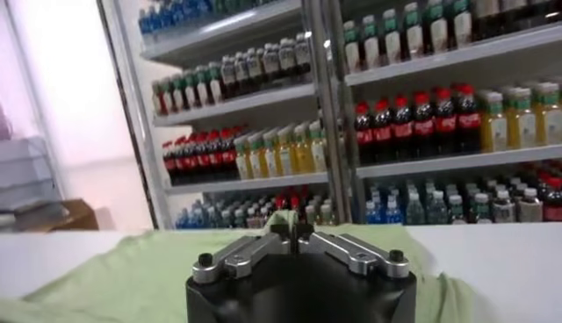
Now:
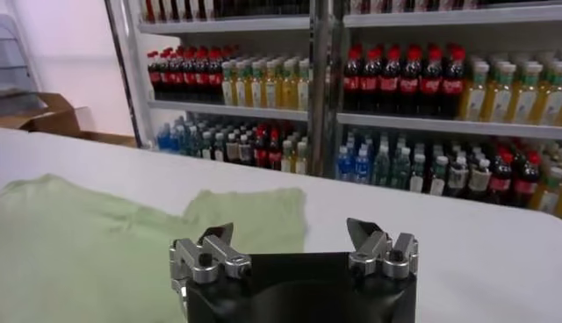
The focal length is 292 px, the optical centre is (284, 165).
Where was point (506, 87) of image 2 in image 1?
[527, 110]
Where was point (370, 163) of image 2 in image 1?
[402, 214]
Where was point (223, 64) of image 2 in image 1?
[235, 141]
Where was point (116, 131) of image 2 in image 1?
[134, 226]
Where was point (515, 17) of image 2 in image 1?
[511, 46]
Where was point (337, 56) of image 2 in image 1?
[344, 115]
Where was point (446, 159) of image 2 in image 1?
[485, 196]
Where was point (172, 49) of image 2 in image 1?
[185, 137]
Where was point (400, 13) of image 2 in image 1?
[398, 64]
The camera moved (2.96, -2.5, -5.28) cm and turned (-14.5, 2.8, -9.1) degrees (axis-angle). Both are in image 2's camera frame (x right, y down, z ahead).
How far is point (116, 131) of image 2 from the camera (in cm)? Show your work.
In image 1: (134, 226)
Lens distortion: small
Corrected for the turn = (134, 226) rotated by (14.5, -2.8, 9.1) degrees = (115, 126)
Shift in y = 126 − 131 = -5 px, too small to triangulate
Estimated depth ≈ 253.2 cm
